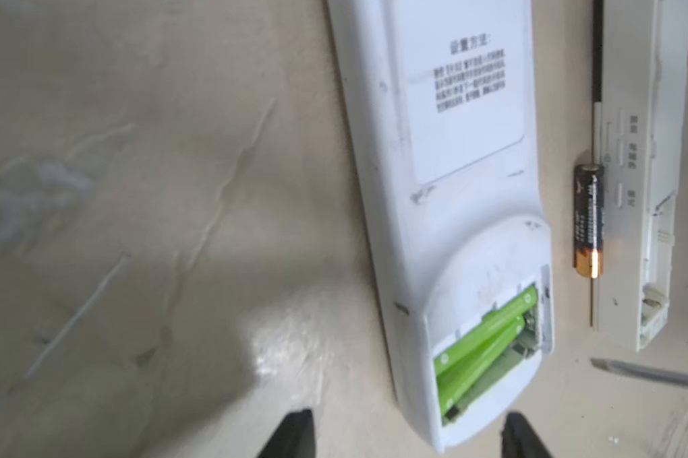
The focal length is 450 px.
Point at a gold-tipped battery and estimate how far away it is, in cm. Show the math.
Pixel: (589, 186)
Opposite edges: (587, 277), (589, 164)
Size in pixels = sqrt((589 - 587)**2 + (277 - 164)**2) = 113 px
Actual size ~ 4.4 cm
Distance = focal length * actual size / size in pixels = 450 * 4.4 / 113 = 17.5 cm
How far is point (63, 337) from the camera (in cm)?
7.9
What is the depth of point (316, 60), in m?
0.101
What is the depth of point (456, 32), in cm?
10.3
